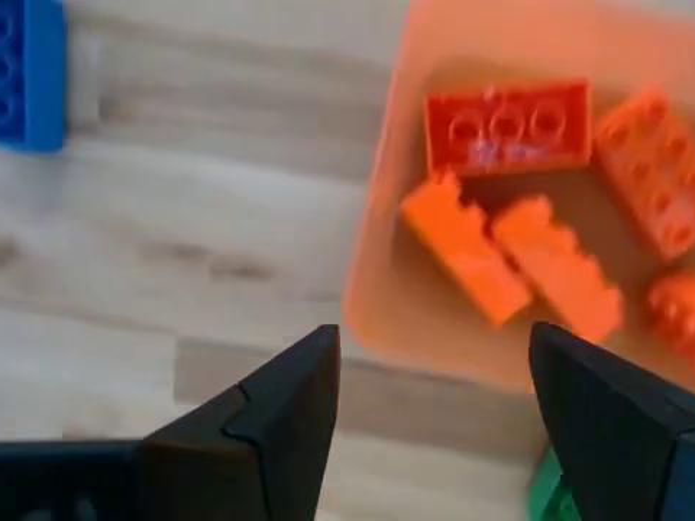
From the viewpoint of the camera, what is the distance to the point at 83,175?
239 mm

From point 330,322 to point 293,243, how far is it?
43mm

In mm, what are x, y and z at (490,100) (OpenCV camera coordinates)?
(53, -60, 170)

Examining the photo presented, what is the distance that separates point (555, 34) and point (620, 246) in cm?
9.8

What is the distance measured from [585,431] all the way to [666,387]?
0.015 meters

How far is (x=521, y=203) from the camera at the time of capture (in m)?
0.186

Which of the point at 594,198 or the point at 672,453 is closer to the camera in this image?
the point at 672,453

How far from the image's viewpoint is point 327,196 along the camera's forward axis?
221 millimetres

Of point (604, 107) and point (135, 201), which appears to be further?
point (135, 201)

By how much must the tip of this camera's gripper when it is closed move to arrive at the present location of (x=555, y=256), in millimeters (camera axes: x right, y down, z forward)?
(61, -20, 73)

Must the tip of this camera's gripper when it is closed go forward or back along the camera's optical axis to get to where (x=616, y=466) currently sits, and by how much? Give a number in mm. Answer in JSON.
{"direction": "back", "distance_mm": 40}

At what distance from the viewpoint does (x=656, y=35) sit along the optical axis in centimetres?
18.0

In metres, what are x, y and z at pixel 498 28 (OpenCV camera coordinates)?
(0.064, -0.098, 0.191)

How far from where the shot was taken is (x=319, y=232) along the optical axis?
22.6 cm

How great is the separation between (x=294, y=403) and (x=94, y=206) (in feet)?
0.689

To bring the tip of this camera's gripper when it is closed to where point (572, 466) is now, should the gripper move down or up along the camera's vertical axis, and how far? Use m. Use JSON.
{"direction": "down", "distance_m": 0.019}

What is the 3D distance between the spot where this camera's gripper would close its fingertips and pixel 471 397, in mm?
141

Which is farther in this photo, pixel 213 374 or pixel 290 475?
pixel 213 374

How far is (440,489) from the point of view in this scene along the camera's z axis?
0.817 ft

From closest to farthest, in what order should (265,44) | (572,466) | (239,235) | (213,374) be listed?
(572,466)
(265,44)
(239,235)
(213,374)

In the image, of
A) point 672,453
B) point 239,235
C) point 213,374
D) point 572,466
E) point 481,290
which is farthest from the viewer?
point 213,374

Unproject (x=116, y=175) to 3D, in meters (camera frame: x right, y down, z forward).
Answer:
(-0.110, -0.041, 0.236)

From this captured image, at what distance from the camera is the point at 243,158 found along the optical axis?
0.223 meters

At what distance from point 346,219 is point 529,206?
0.083m

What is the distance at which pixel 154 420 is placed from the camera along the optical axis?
0.876ft

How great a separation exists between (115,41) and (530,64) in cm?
18.4

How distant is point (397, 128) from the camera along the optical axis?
208mm
